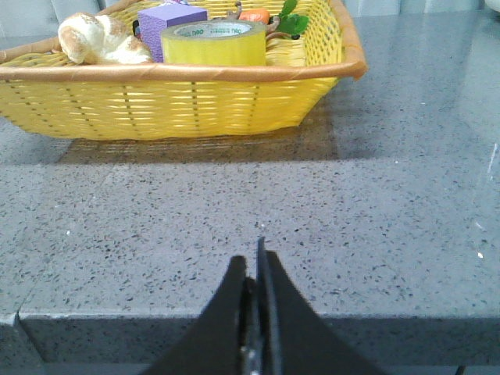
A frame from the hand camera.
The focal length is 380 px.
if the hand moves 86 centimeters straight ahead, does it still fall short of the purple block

No.

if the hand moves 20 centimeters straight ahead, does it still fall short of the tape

Yes.

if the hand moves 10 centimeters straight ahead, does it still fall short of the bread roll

Yes.

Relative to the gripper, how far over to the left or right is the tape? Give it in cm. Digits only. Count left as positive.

3.2

